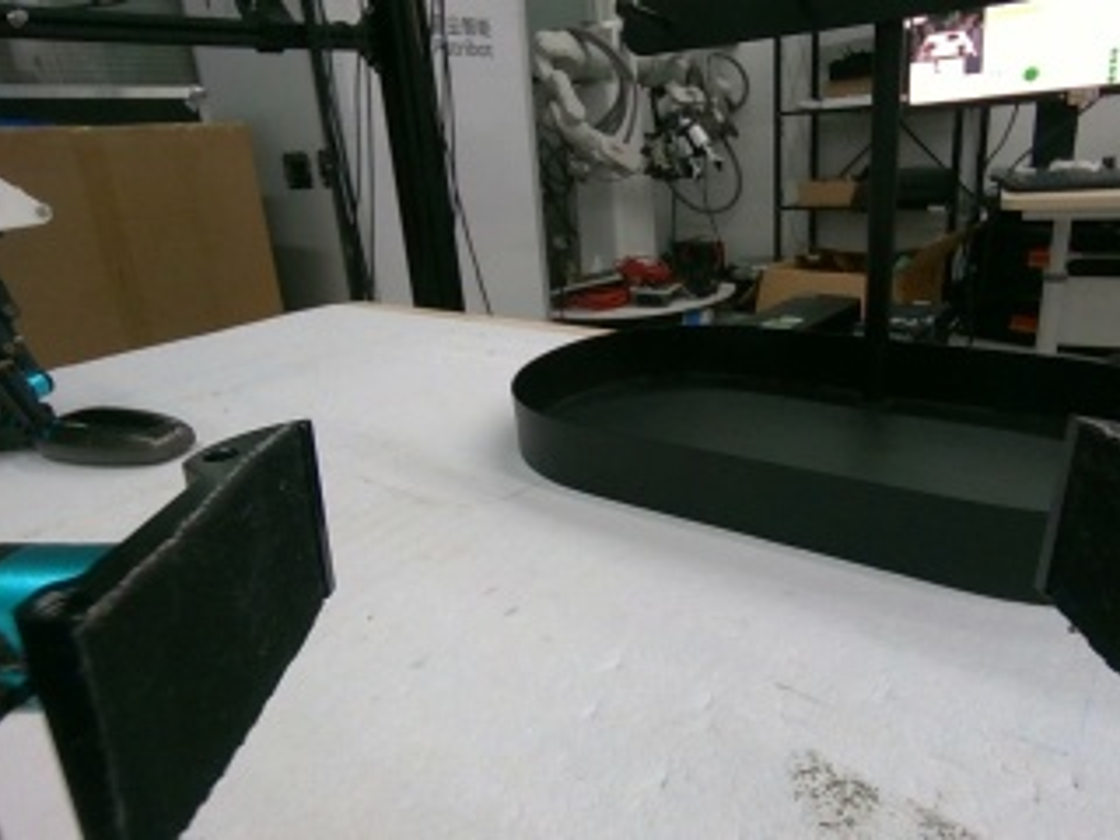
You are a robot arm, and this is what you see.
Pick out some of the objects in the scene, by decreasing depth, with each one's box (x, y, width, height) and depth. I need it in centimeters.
cardboard box: [798, 178, 60, 28]; 331.6 cm
cardboard box: [822, 77, 50, 21]; 320.1 cm
cardboard box: [756, 231, 214, 81]; 255.1 cm

